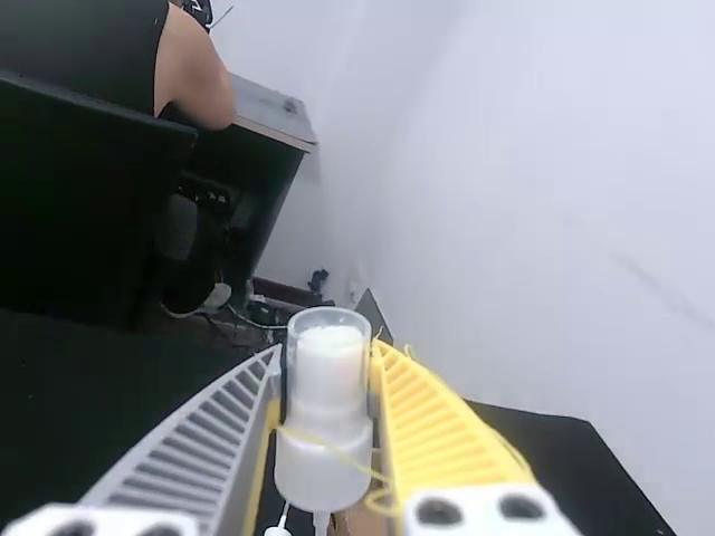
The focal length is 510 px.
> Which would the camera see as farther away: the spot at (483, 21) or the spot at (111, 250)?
spot at (483, 21)
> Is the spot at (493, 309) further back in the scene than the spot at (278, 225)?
no
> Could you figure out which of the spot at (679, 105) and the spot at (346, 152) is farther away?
spot at (346, 152)
